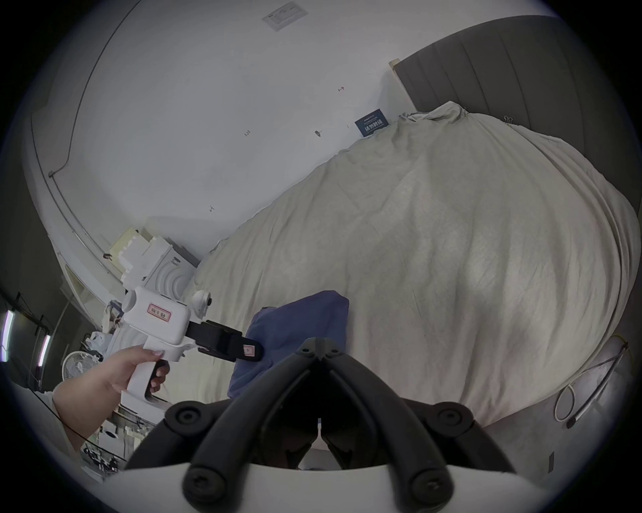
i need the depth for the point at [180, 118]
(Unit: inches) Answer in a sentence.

From the viewpoint of this photo, the point at [180, 118] is 32.2 in away.

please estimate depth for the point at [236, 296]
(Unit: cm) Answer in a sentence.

The distance from the camera to the point at [236, 296] is 56.1 cm.

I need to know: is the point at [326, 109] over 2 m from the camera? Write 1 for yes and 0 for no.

0

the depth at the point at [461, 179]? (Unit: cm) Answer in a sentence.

Looking through the camera, the point at [461, 179] is about 28.6 cm away.

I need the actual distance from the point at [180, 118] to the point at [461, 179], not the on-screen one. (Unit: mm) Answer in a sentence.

The distance separating the point at [180, 118] and the point at [461, 179] is roughly 1566 mm.

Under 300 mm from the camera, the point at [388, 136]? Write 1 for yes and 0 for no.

0

